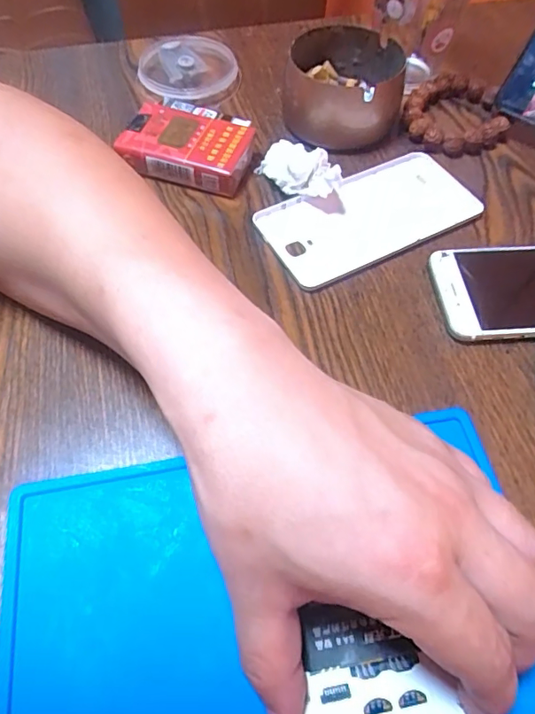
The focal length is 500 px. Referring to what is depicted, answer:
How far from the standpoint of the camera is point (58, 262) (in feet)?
0.721

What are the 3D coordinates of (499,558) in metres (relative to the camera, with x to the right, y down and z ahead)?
(0.077, 0.067, 0.166)

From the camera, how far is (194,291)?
0.194 m

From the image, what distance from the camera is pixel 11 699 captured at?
19.8 cm

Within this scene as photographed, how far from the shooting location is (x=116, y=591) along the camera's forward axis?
21.7cm

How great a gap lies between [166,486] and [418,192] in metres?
0.267

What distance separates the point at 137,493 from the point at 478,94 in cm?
39.9

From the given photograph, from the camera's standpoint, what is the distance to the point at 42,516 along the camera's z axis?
0.765 ft

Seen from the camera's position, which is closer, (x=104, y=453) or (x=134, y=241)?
(x=134, y=241)

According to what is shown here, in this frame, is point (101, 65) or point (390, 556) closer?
point (390, 556)

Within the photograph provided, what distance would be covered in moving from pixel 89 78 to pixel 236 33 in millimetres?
146

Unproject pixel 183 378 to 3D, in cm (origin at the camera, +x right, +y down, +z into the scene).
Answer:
(-2.9, 0.8, 17.6)

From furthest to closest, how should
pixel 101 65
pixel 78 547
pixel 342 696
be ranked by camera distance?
pixel 101 65
pixel 78 547
pixel 342 696

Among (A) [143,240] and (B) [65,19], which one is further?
(B) [65,19]

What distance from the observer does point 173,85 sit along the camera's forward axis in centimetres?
40.7

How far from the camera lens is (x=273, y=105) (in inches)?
15.94

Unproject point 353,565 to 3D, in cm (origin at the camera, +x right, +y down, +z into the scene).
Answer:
(2.6, 6.3, 15.2)

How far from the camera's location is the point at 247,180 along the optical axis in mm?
352

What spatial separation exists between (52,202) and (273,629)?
19.6cm

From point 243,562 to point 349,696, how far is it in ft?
0.246

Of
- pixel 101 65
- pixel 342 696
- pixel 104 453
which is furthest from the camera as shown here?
pixel 101 65

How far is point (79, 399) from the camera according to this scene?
0.877 feet

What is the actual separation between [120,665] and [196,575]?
0.044 m
